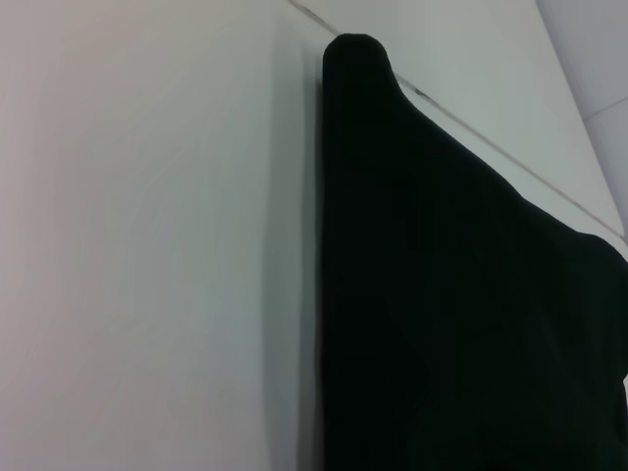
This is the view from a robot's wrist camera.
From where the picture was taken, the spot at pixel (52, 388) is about 14.2 centimeters away.
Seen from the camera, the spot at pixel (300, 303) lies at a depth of 22.2 centimeters.
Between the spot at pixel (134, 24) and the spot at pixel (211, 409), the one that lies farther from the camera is the spot at pixel (134, 24).
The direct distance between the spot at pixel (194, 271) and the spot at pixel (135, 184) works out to 3.2 centimeters.
